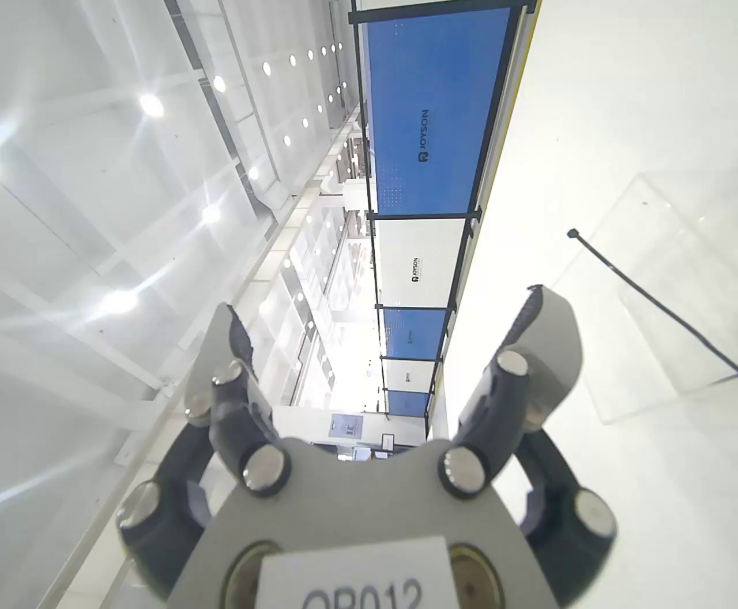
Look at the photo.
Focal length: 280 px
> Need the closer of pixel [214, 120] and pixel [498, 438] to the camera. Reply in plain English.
It looks like pixel [498, 438] is nearer.
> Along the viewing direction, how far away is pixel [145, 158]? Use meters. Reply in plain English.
Around 2.76 metres.
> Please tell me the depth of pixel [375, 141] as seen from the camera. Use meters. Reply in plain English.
Roughly 2.07 metres from the viewpoint.
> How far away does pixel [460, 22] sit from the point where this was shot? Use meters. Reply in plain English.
1.51 metres, roughly.
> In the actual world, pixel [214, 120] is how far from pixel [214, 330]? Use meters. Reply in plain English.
About 4.70 metres, straight-line.
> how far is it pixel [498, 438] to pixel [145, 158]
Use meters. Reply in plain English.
About 3.97 metres.
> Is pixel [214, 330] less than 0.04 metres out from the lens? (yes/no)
No
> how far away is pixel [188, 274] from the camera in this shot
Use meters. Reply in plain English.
It's roughly 3.39 metres from the lens.
